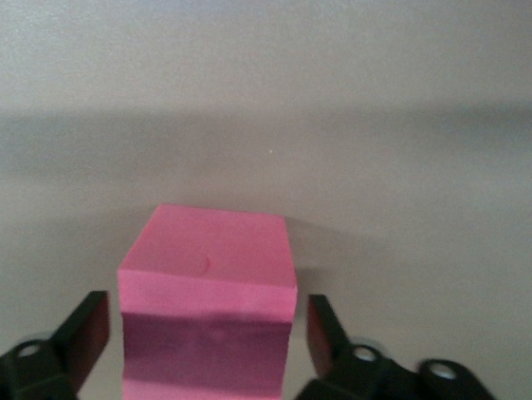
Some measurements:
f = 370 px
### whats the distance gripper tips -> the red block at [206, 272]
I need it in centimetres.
Close to 5 centimetres.

